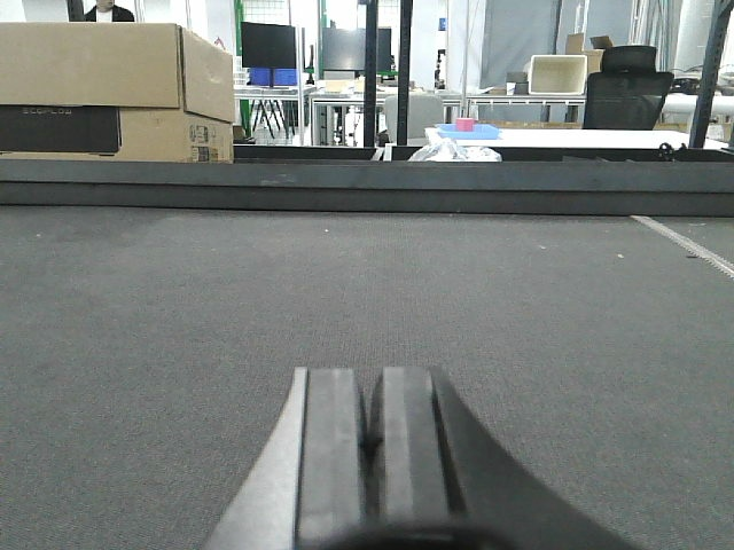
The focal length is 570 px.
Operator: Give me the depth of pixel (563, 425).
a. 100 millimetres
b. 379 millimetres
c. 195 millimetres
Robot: b
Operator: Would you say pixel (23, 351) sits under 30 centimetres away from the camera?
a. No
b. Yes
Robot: a
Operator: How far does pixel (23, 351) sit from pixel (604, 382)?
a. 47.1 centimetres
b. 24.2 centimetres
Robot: a
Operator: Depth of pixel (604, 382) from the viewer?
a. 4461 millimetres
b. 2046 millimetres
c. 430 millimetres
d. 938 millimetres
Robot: c
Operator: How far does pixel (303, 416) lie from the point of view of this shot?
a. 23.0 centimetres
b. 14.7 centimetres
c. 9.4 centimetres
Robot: c
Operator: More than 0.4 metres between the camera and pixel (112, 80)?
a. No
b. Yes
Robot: b
